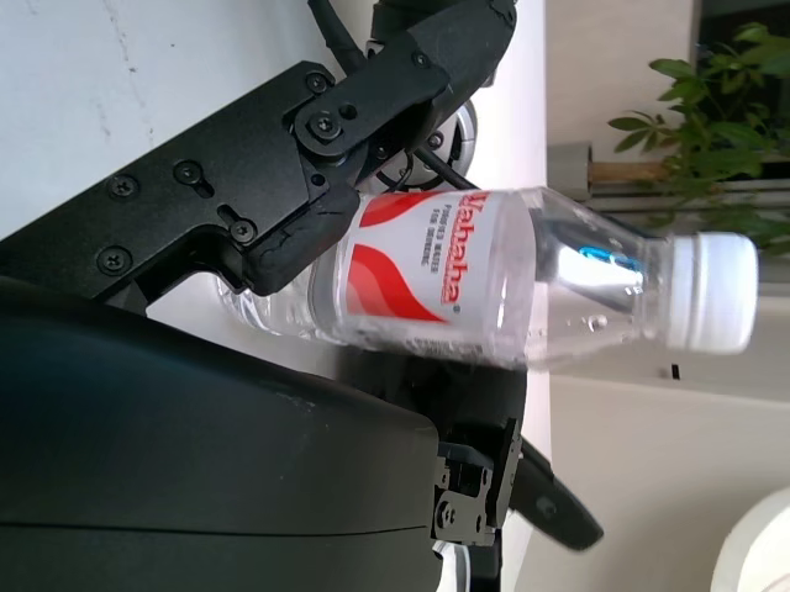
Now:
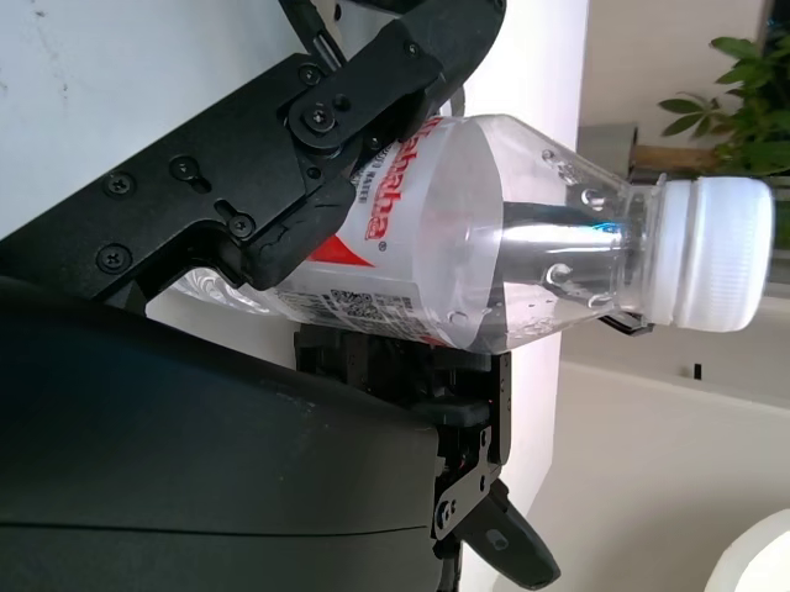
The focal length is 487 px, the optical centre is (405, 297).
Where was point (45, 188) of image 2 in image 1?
hidden
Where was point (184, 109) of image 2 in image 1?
hidden
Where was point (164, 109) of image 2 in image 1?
hidden
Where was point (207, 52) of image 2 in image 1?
hidden
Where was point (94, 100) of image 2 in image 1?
hidden
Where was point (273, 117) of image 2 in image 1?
moved
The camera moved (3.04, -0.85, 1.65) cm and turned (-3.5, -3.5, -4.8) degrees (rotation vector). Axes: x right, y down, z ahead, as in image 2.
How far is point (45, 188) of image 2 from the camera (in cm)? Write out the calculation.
Match in image 1: hidden, so can't triangulate
Depth ≈ 13.6 cm
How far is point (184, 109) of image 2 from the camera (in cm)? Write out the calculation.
Match in image 1: hidden, so can't triangulate
Depth ≈ 16.6 cm
